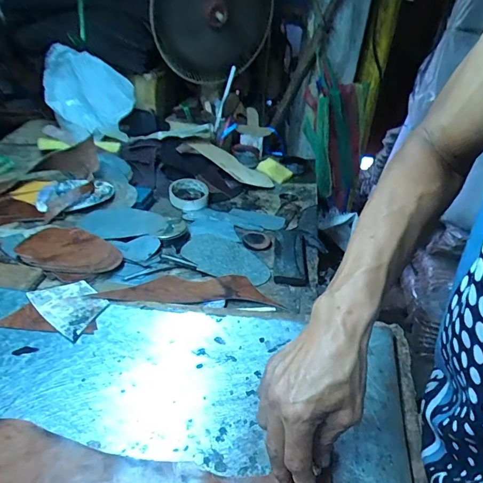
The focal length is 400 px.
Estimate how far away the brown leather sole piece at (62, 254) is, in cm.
65.6
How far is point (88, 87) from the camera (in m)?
0.982
